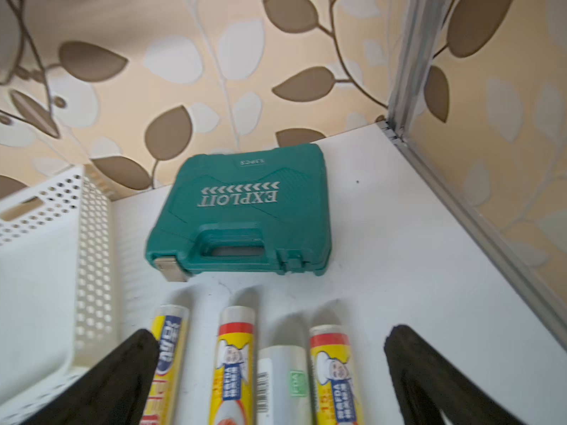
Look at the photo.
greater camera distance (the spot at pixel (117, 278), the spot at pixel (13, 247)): The spot at pixel (13, 247)
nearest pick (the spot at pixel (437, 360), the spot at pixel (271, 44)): The spot at pixel (437, 360)
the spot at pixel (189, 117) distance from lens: 392 mm
